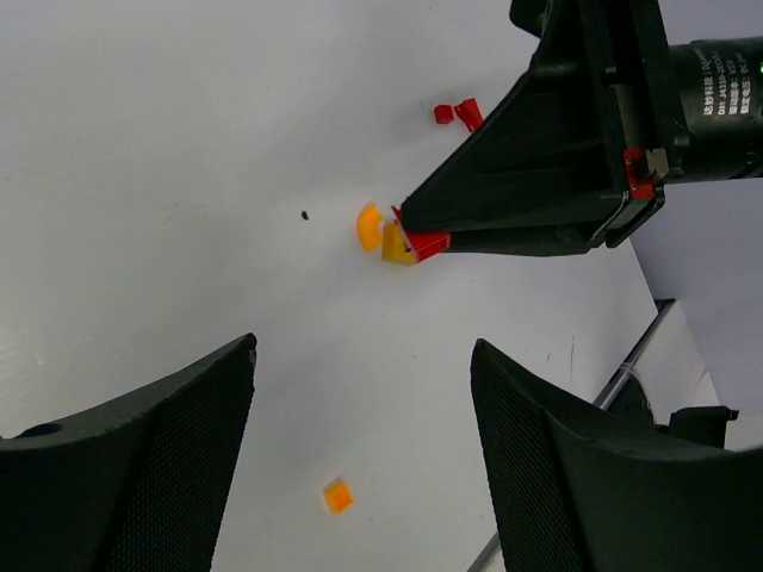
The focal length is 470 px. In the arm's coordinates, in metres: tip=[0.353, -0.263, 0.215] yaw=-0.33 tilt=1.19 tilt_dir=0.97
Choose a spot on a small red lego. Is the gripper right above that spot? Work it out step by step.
Small red lego: pixel (467, 110)
Where the gripper would land: (200, 369)
Error right in the image: about 0.236 m
Error up in the image: about 0.277 m
Image right, in the arm's axes = (cos(yaw), sin(yaw)) = (cos(-0.33), sin(-0.33)) = (0.946, -0.324)
Image up, in the arm's axes = (-sin(yaw), cos(yaw)) = (0.324, 0.946)
Move = error right * image right + error up * image up = 0.236 * (0.946, -0.324) + 0.277 * (0.324, 0.946) = (0.313, 0.186) m
Goal = tip + move = (0.353, -0.263) + (0.313, 0.186) = (0.666, -0.077) m
Length of the move = sqrt(0.313^2 + 0.186^2) = 0.364 m
Lined up (within 0.02 m)? 0.364 >= 0.02, so no
